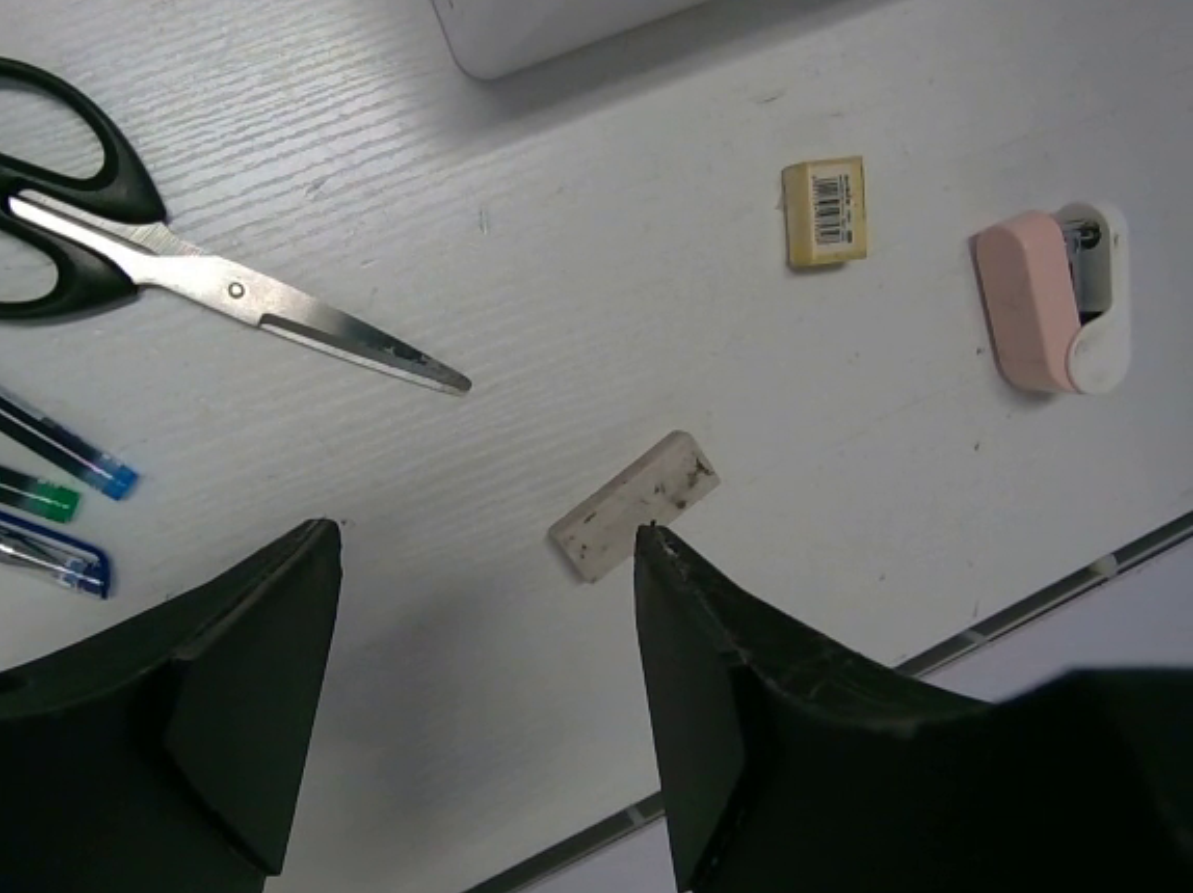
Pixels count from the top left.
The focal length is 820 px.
Determine the physical width of the beige eraser at column 826, row 192. Roughly is fine.
1 inch
Depth-wise, the green highlighter at column 17, row 493 or the beige eraser at column 826, row 192: which comes first?
the green highlighter
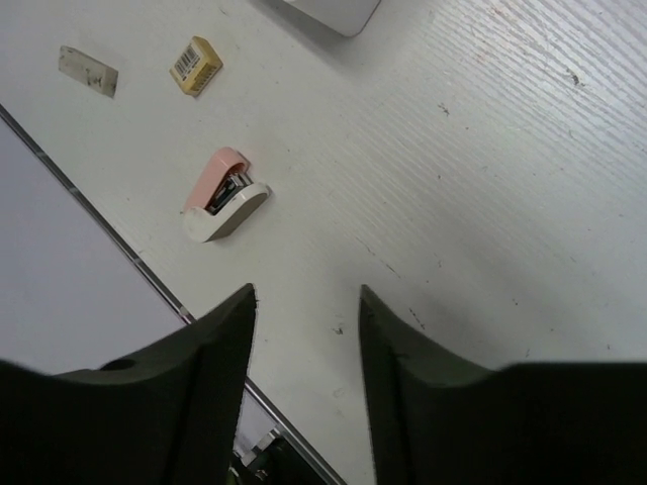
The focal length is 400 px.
Depth-wise, the stapler at column 223, row 197 or the grey-white block at column 77, row 65: which comes first?
the stapler
